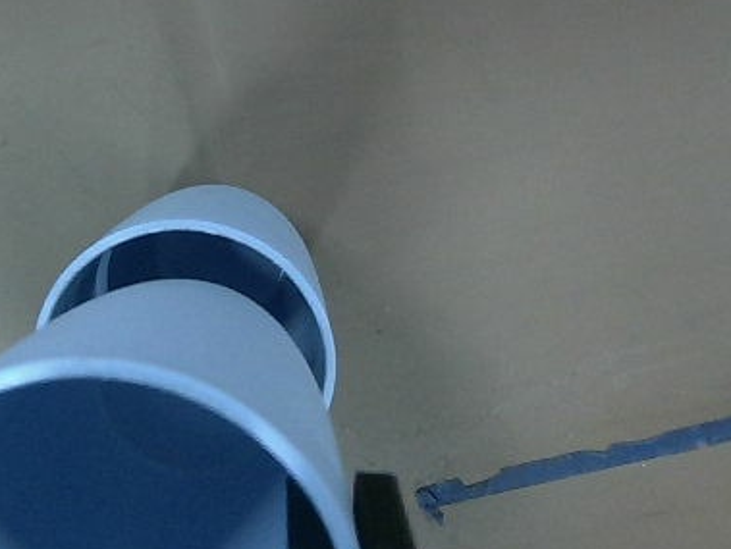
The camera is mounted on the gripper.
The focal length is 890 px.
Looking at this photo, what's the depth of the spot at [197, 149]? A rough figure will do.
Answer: approx. 32 centimeters
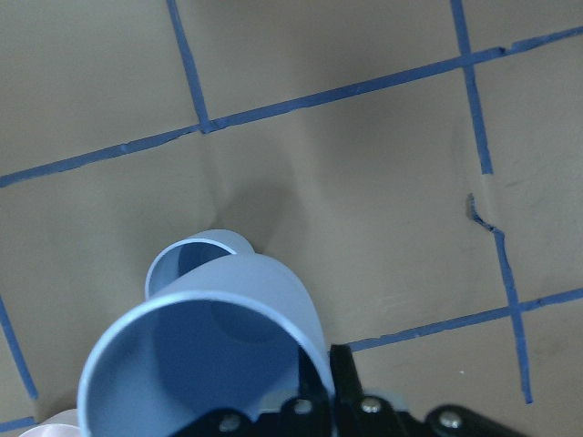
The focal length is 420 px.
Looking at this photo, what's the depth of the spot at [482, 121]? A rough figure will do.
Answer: approx. 38 centimeters
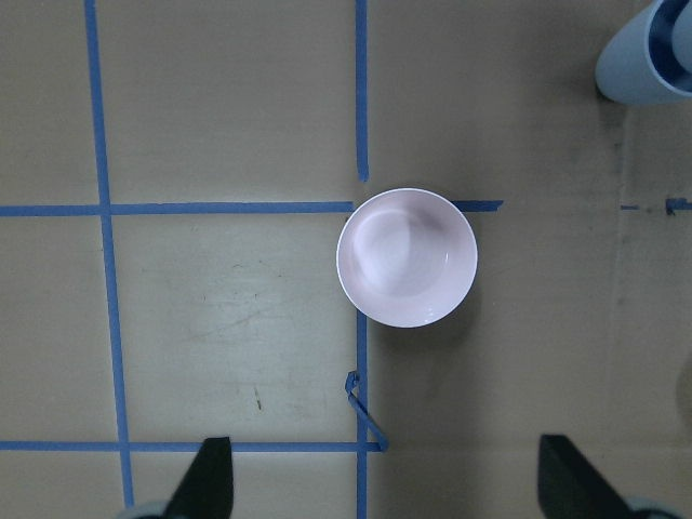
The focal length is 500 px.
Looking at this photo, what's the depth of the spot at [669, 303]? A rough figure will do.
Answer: approx. 47 centimeters
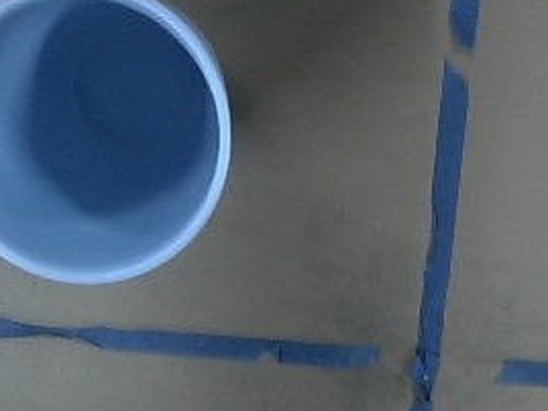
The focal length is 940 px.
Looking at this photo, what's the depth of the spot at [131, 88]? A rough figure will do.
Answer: approx. 34 centimeters
